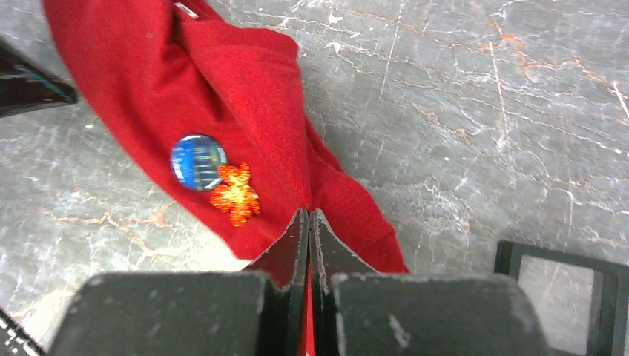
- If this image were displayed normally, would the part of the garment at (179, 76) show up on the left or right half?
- Left
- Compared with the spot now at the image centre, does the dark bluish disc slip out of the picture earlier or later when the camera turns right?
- Earlier
